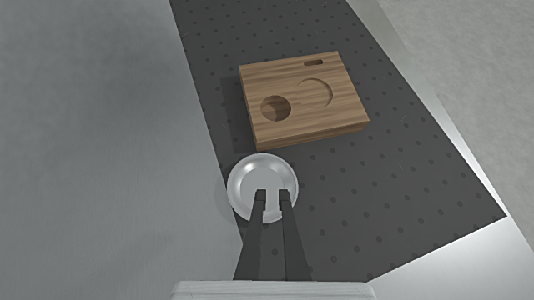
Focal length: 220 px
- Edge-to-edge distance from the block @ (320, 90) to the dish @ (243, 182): 9 millimetres
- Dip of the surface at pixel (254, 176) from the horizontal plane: 0 degrees
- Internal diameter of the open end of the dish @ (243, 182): 78 millimetres
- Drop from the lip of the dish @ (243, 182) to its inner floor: 13 millimetres
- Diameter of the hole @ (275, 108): 39 millimetres
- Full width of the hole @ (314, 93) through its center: 50 millimetres
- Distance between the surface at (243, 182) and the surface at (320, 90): 161 millimetres
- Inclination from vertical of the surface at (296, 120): 90 degrees
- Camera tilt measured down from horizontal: 67 degrees
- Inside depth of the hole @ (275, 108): 18 millimetres
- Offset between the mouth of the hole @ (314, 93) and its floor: 4 millimetres
